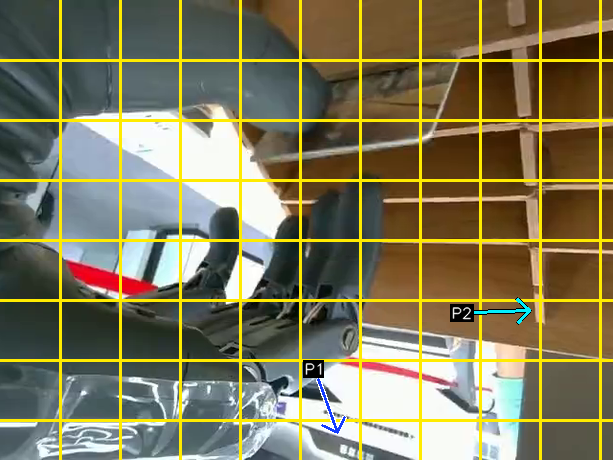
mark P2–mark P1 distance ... 858.0 centimeters.
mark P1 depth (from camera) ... 784.9 centimeters.
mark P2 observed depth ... 19.4 centimeters.
